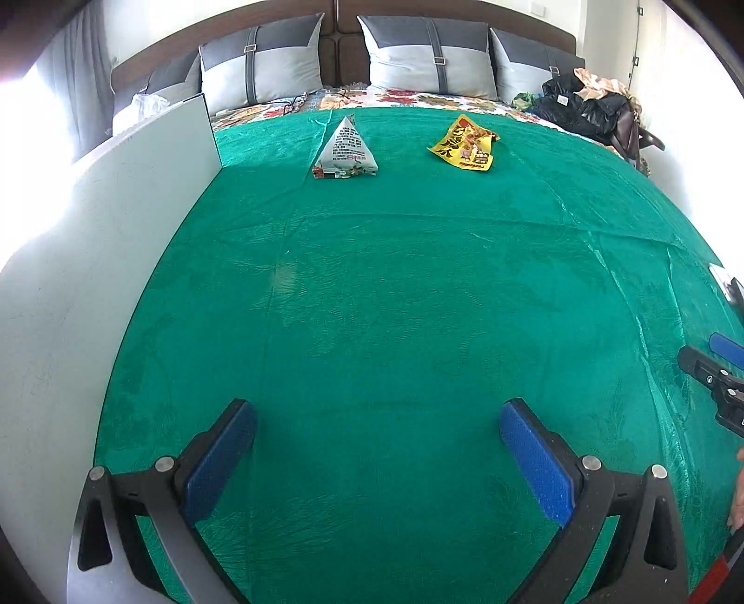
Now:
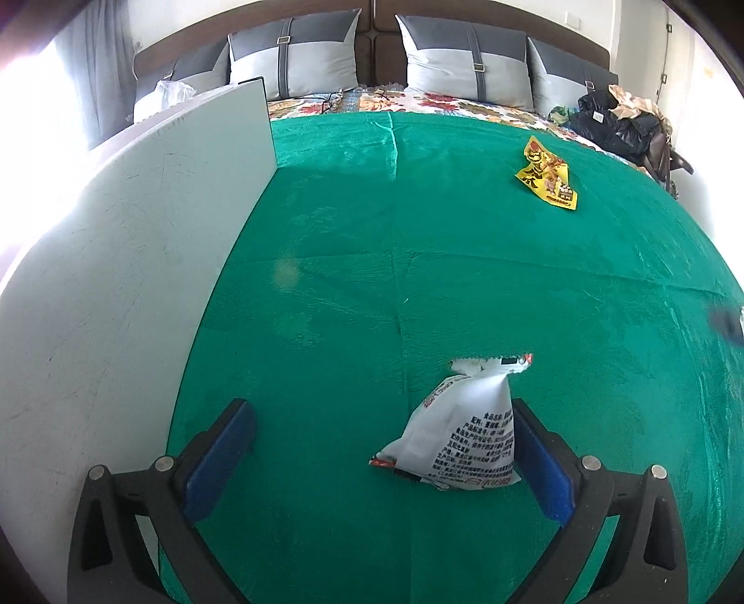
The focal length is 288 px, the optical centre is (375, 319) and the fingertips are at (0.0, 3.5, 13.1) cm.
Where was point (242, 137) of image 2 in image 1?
[184, 146]
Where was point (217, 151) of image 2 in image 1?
[162, 160]
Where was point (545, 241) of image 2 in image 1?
[442, 197]
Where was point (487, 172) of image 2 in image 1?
[403, 150]
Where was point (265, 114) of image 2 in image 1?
[208, 126]
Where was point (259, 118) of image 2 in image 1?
[200, 130]
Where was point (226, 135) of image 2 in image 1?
[169, 147]
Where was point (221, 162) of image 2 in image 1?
[165, 168]
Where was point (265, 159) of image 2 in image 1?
[207, 162]
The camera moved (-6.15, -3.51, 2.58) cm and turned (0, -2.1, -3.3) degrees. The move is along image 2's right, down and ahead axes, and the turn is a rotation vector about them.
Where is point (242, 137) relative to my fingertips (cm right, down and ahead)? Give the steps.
Same point in image 1: (184, 146)
Lens distortion: too large to triangulate
Depth ≈ 16.3 cm
Right of the camera ≈ -9.8 cm
Down from the camera ≈ -13.4 cm
From the fingertips = (right, down, depth) - fingertips = (-9.8, -13.4, 16.3) - (0.0, 3.5, 13.1) = (-9.8, -16.9, 3.2) cm
Between the fingers? no
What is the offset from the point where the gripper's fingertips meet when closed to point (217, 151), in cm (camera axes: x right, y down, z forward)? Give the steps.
Same point in image 1: (162, 160)
Lens distortion: too large to triangulate
Depth ≈ 13.7 cm
Right of the camera ≈ -9.9 cm
Down from the camera ≈ -10.5 cm
From the fingertips = (right, down, depth) - fingertips = (-9.9, -10.5, 13.7) - (0.0, 3.5, 13.1) = (-9.9, -14.0, 0.6) cm
Between the fingers? no
